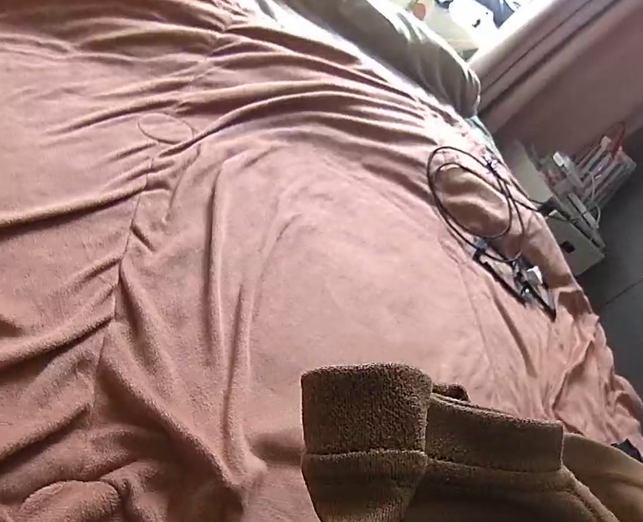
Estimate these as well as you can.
Prompt: How far off is the wrinkled pinkish-brown blanket @ (x=46, y=224) from whoever took this picture?
[A] 0.172 meters [B] 0.286 meters [C] 0.103 meters
Response: [B]

Prompt: Compared with the small brown fleece garment @ (x=509, y=479), is point (x=16, y=506) closer to the camera?
[A] Yes [B] No
Response: [B]

Prompt: Which is nearer to the camera, would you say: point (x=581, y=45) or point (x=494, y=182)?
[A] point (x=494, y=182) [B] point (x=581, y=45)
Response: [A]

Prompt: Please report the distance between the lens and point (x=253, y=26).
[A] 0.306 meters [B] 0.612 meters [C] 1.225 meters
Response: [B]

Prompt: Work out how far point (x=125, y=384) is from the camera's viewpoint.
[A] 0.243 meters [B] 0.165 meters [C] 0.112 meters
Response: [A]

Prompt: distance from camera to point (x=358, y=430)?
[A] 0.099 meters [B] 0.148 meters
Response: [A]

Prompt: Tell me the distance from the viewpoint to point (x=479, y=518).
[A] 0.239 meters [B] 0.160 meters [C] 0.107 meters
Response: [C]

Prompt: What's the spatial distance between the small brown fleece garment @ (x=509, y=479) and the wrinkled pinkish-brown blanket @ (x=46, y=224)?
[A] 0.168 meters [B] 0.091 meters [C] 0.570 meters [D] 0.309 meters
Response: [D]

